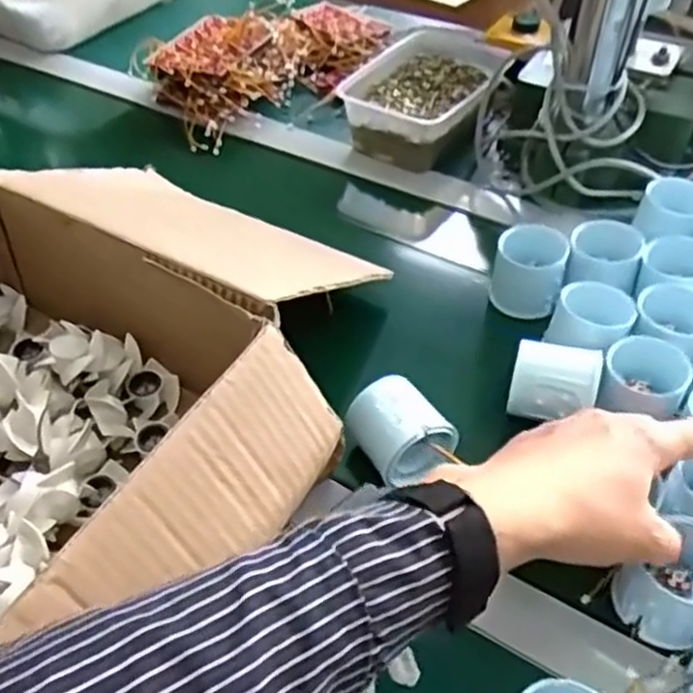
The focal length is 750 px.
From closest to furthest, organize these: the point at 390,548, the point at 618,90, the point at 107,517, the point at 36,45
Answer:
the point at 390,548 < the point at 107,517 < the point at 618,90 < the point at 36,45

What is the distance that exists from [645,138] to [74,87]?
28.74 inches

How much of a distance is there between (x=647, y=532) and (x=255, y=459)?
200mm

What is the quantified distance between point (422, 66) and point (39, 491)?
60.3 centimetres

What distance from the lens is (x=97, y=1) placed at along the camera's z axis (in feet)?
3.151

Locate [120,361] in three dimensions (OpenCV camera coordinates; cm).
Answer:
(-15.4, 1.0, 50.5)

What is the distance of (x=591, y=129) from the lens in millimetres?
660

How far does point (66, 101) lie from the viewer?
3.334 feet

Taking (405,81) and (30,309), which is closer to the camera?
(30,309)

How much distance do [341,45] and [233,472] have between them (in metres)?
0.626

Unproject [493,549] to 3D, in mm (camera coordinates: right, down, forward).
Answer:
(60, 84, 317)

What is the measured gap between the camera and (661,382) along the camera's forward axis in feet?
1.714

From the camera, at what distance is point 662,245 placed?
585 millimetres

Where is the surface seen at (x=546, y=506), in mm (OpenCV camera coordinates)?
(89, 72, 345)

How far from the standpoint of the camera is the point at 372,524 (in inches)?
11.84

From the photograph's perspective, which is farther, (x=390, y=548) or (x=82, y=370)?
(x=82, y=370)

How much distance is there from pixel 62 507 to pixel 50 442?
0.046 meters

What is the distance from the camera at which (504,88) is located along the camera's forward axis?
2.675ft

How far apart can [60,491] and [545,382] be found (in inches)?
12.24

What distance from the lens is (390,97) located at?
77.7 cm

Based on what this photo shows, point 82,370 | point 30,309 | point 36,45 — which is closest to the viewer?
point 82,370

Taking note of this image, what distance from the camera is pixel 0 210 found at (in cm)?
52.3

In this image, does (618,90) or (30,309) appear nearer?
(30,309)
